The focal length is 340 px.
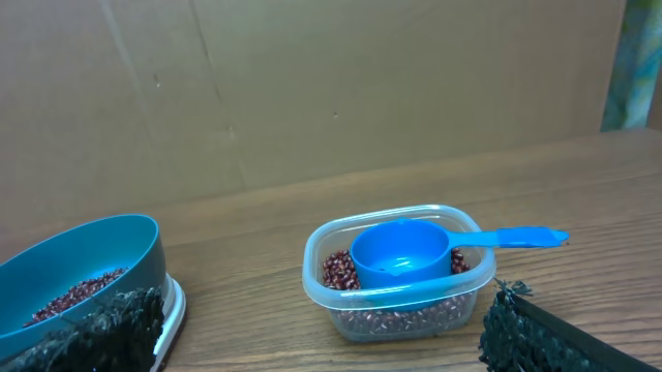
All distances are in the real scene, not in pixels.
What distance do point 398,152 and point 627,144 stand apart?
0.376m

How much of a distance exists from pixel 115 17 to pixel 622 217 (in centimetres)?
76.0

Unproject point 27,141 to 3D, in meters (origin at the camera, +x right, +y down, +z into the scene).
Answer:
(-0.553, -0.080, 0.610)

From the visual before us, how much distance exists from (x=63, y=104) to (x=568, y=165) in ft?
2.793

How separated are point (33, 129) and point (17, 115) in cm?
3.2

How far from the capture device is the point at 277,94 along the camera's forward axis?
581 millimetres

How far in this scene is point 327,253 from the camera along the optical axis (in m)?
0.344

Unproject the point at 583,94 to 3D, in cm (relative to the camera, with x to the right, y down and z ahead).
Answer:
(45.1, -15.9, 58.6)

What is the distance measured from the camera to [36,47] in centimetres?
54.5

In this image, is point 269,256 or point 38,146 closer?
point 269,256

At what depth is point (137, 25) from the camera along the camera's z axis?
1.749 ft

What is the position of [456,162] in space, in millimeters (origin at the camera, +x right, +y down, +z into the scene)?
(232, -39, 605)

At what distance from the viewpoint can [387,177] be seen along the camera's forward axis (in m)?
0.600

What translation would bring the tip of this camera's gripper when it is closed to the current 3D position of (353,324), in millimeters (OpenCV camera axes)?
(21, 82, 184)

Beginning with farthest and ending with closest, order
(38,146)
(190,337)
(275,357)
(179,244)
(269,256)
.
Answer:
(38,146) → (179,244) → (269,256) → (190,337) → (275,357)

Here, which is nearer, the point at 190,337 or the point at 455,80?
the point at 190,337

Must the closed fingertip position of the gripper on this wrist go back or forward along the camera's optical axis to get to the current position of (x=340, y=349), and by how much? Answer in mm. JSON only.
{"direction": "forward", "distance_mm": 200}

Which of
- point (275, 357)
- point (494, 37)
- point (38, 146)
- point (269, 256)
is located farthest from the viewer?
point (38, 146)

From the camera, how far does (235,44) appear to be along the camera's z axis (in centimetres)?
54.7

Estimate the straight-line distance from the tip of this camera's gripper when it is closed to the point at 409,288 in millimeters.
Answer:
170

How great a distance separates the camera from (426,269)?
268 millimetres

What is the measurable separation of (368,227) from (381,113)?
0.306 m

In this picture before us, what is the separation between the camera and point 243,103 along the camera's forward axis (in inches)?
23.11

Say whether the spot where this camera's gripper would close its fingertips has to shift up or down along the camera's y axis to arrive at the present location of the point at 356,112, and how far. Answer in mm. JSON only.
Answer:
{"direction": "up", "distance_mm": 163}

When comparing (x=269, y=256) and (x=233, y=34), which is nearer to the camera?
(x=269, y=256)

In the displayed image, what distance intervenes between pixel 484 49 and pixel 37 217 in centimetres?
90.8

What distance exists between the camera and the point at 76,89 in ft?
1.880
